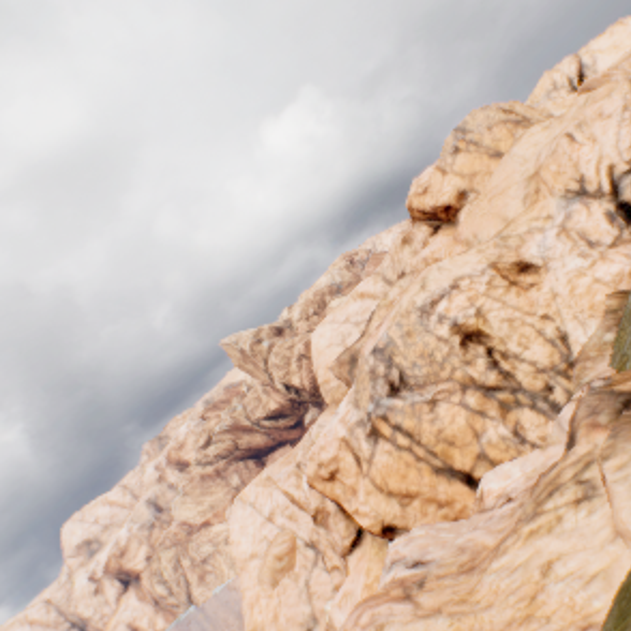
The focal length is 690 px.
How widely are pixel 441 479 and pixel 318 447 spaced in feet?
34.5

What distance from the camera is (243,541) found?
73.0m

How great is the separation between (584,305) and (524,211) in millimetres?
10158

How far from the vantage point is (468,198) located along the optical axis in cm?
6367

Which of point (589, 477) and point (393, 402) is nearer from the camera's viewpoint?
point (589, 477)

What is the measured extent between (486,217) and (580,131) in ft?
37.7

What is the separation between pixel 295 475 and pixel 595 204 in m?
38.0

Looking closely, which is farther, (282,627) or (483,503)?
(282,627)

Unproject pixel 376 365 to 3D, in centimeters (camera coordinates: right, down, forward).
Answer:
(459, 352, 4739)

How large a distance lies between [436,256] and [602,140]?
64.7ft

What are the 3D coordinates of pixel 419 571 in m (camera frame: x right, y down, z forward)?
(4.54, 10.74, 28.21)

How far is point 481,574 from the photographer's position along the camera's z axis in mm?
24784

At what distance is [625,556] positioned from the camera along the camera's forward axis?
20371mm

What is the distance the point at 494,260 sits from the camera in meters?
46.1

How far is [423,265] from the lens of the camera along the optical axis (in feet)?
199

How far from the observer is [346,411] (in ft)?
164

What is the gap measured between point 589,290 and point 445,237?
21178mm

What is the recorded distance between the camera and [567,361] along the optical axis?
4230cm

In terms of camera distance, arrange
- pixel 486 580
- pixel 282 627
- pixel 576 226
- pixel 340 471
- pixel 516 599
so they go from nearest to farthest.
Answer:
1. pixel 516 599
2. pixel 486 580
3. pixel 576 226
4. pixel 340 471
5. pixel 282 627

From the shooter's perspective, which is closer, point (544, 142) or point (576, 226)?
point (576, 226)

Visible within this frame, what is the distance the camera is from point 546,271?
44.9m

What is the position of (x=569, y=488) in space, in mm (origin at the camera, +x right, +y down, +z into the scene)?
(9613, 6442, 24538)

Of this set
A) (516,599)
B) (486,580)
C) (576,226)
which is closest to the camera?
(516,599)
